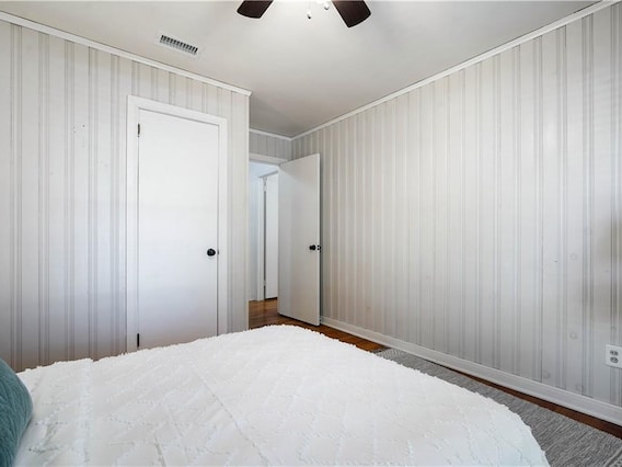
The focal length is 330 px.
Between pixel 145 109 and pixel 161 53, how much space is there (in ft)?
1.45

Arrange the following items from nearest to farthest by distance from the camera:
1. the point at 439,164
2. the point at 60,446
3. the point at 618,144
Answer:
the point at 60,446, the point at 618,144, the point at 439,164

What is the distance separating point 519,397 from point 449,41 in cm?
254

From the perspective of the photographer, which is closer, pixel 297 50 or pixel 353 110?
pixel 297 50

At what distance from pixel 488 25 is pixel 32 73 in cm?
307

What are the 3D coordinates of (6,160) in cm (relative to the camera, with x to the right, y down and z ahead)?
(-194, -47, 216)

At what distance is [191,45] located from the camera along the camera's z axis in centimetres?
247

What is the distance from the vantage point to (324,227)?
411cm

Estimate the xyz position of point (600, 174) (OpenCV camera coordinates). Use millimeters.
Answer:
(1768, -358, 1942)

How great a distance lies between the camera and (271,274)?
5814mm

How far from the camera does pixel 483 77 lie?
8.21ft

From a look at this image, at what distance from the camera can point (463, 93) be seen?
8.62 feet

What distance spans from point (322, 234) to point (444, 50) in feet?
7.70

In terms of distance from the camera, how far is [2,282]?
213 cm

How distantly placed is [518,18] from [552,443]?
2527mm

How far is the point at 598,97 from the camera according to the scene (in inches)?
77.1

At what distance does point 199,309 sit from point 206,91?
194 cm

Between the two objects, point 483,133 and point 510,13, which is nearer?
point 510,13

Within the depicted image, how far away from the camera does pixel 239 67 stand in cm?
275

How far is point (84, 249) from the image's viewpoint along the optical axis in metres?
2.39

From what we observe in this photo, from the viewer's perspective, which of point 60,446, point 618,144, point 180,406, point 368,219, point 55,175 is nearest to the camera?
point 60,446

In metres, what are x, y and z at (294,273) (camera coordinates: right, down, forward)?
(-0.22, 0.54, 4.44)

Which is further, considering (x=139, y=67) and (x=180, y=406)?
(x=139, y=67)
